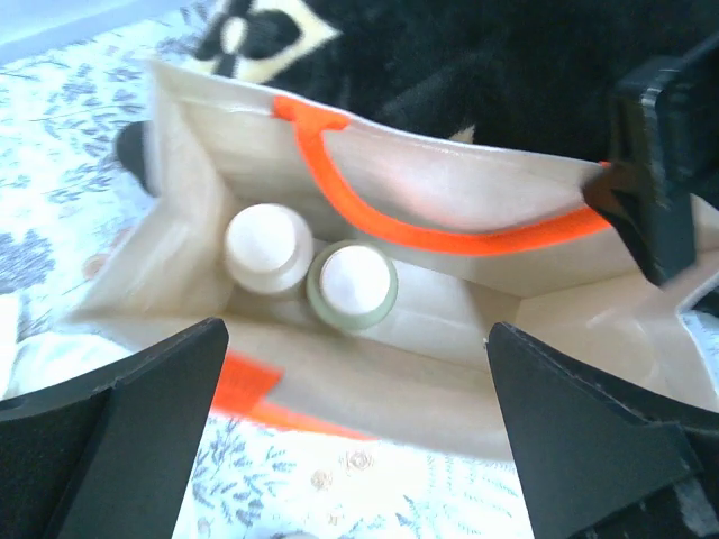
The approach-axis offset between the TCP and the cream bottle at (267, 247) is 12 cm.
The depth of the olive bottle at (353, 284) is 29 cm.
